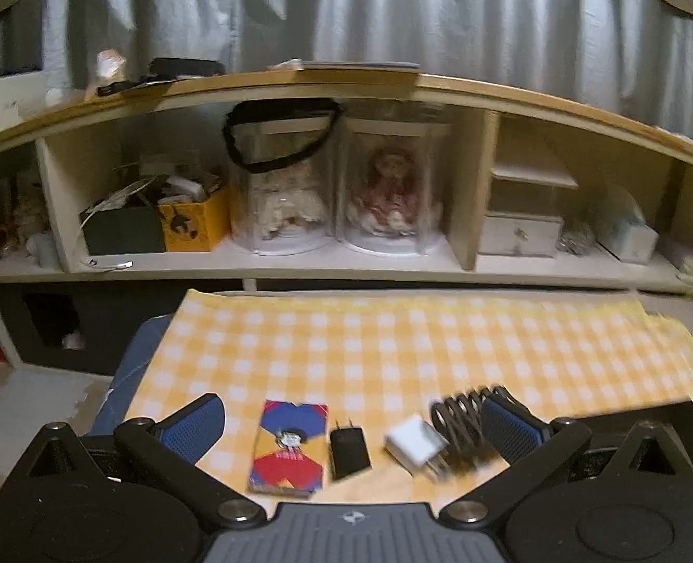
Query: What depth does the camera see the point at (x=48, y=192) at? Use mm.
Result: Roughly 488mm.
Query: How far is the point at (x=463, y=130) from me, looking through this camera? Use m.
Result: Roughly 0.536m.
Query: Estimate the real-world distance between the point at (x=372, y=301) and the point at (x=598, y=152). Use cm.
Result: Roughly 64.8cm.
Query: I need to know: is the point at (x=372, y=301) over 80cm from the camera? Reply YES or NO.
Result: NO.
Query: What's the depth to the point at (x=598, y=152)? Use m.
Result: Roughly 0.700m.
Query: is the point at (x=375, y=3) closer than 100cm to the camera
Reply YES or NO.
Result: YES.
